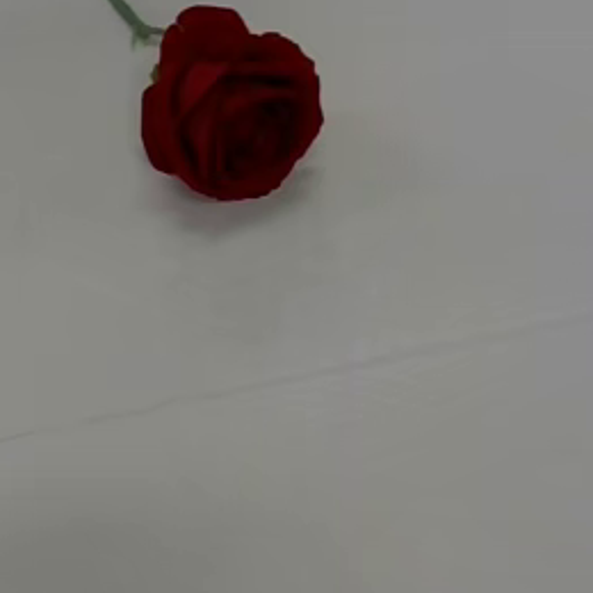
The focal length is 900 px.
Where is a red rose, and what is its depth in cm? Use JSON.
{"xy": [220, 108], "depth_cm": 41.7}
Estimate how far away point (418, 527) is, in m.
0.37
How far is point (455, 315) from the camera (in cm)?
41.3
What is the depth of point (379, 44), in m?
0.50
